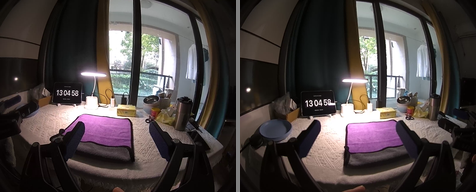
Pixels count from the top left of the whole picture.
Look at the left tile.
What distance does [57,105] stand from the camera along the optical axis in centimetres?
59.5

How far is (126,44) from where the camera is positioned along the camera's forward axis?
156.5 cm

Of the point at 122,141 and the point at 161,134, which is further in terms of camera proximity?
the point at 122,141

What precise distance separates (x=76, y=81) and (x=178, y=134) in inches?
32.09

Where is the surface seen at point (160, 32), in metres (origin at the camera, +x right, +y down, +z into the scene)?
(1.198, -1.752, 1.856)

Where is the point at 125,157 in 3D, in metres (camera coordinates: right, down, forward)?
(0.025, 0.183, 0.229)

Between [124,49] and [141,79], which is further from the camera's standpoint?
[141,79]

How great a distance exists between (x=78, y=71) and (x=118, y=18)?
1.818 metres

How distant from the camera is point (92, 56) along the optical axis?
0.632 metres

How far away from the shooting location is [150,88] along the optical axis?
8.610ft

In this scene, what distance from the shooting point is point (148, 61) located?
240.1cm

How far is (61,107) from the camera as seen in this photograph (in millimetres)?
595

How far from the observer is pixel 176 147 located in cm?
6.1

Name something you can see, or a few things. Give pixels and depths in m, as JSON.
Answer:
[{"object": "towel", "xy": [106, 130], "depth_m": 0.397}]

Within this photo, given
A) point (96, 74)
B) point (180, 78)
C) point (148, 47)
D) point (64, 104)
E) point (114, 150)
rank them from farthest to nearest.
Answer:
point (148, 47), point (180, 78), point (64, 104), point (96, 74), point (114, 150)

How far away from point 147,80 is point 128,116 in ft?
7.273

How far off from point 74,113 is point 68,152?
51.7 cm

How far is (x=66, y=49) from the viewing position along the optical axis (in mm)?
623
